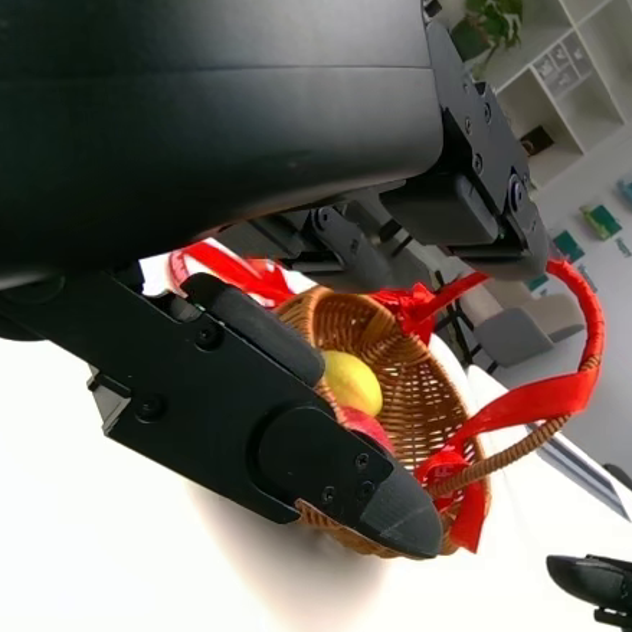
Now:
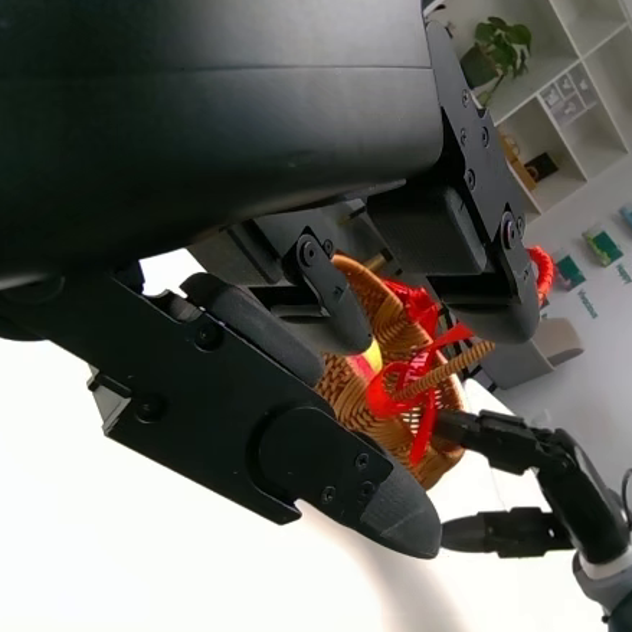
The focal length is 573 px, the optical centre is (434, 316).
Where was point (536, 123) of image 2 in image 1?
[530, 96]
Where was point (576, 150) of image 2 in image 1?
[571, 122]
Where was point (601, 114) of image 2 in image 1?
[596, 84]
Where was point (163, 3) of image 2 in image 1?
on the gripper
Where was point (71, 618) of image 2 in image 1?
out of view
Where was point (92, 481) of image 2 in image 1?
[55, 519]
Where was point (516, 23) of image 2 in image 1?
out of view
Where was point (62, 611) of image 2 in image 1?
out of view
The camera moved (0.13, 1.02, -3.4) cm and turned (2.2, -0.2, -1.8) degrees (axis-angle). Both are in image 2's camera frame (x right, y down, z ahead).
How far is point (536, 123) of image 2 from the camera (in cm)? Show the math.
Match in image 1: (530, 96)
Lens distortion: small
Without the rotation = (530, 96) rotated by (-2.2, 0.2, 1.8) degrees = (537, 124)
Parallax in x = 537 - 536 = 1 px, too small to triangulate
Depth by eye ≈ 390.1 cm
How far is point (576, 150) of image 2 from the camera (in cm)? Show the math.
Match in image 1: (571, 122)
Lens distortion: small
Without the rotation = (571, 122) rotated by (-2.2, 0.2, 1.8) degrees = (577, 150)
Parallax in x = 577 - 576 = 1 px, too small to triangulate
Depth by eye ≈ 400.7 cm
